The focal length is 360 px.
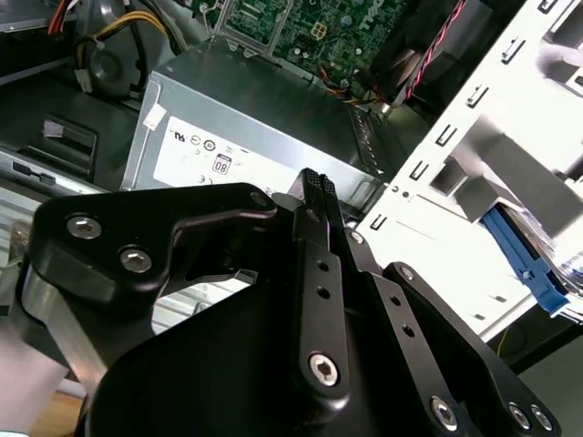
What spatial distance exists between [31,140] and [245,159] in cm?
12.7

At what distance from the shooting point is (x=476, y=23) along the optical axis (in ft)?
0.531

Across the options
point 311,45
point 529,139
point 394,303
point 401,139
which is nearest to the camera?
point 394,303

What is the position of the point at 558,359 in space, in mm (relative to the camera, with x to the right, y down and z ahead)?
(1291, 685, 1713)

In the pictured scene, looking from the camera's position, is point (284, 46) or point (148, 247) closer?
point (148, 247)

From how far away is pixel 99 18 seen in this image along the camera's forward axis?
0.304 meters

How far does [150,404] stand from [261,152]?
0.165m

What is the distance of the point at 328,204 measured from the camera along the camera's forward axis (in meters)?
0.141

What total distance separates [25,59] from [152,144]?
0.148 metres

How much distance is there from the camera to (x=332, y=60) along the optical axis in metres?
0.305

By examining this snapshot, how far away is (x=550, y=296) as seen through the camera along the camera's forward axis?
0.258 meters

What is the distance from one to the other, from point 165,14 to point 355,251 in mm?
276

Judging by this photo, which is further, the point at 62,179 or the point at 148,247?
the point at 62,179

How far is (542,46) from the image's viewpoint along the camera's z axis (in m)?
0.304

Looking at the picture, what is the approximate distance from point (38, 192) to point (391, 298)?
21.9 cm

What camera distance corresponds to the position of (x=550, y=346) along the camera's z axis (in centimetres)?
173.1

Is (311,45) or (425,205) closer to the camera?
(311,45)

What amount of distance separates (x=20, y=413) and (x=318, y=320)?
446 mm

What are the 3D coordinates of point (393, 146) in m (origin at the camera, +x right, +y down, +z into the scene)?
(0.072, -0.050, 0.252)

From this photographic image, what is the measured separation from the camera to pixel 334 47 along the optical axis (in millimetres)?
299

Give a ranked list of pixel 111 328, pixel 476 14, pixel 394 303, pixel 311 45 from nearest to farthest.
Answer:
pixel 111 328 → pixel 394 303 → pixel 476 14 → pixel 311 45

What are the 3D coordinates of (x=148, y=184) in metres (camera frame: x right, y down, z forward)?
(-0.087, -0.020, 0.220)

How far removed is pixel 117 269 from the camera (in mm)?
67
